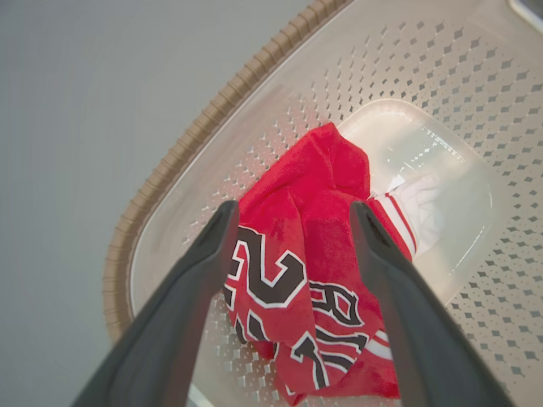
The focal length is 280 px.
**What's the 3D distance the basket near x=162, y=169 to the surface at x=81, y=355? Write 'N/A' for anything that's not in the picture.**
about 273 millimetres

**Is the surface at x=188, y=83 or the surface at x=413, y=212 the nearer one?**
the surface at x=413, y=212

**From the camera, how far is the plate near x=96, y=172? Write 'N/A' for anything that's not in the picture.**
N/A

